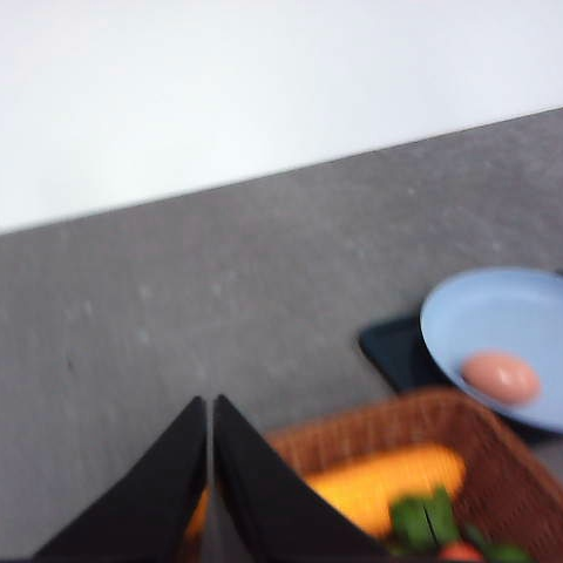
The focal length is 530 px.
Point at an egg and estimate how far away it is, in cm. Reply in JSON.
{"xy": [502, 375], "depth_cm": 44.9}
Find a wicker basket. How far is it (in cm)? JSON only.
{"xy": [510, 497], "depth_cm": 36.2}
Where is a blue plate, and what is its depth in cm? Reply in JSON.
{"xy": [519, 311], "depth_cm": 55.1}
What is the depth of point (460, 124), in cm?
90.3
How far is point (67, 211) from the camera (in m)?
0.754
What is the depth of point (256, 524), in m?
0.075
